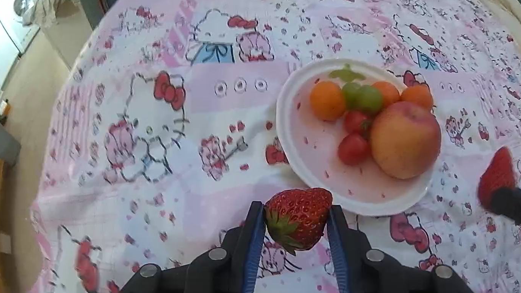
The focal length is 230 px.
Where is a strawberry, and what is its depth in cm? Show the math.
Location: (296, 213)
Endpoints: (266, 223), (326, 220)
Size in pixels = sqrt((326 - 266)^2 + (223 - 220)^2) = 60 px
Physical size ≈ 2.9 cm
Depth = focal length * physical size / size in pixels = 230 * 2.9 / 60 = 11.1 cm
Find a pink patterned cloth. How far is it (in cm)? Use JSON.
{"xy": [163, 145], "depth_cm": 21.4}
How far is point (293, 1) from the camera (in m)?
0.339
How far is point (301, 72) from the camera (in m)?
0.258
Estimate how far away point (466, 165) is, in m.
0.259
